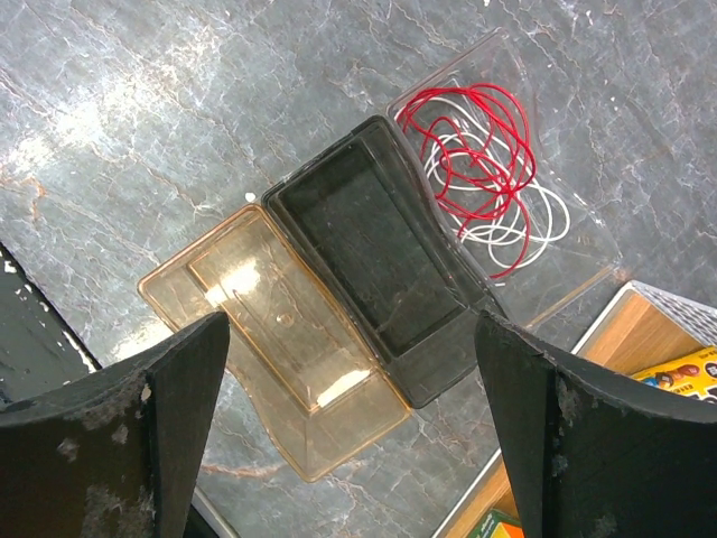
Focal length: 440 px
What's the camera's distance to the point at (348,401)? Roughly 12.5 inches from the viewpoint.
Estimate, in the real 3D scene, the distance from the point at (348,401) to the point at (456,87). Approximately 9.1 inches.
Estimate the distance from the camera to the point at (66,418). Roughly 2.6 inches.
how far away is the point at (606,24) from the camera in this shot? Its depth is about 11.9 inches.
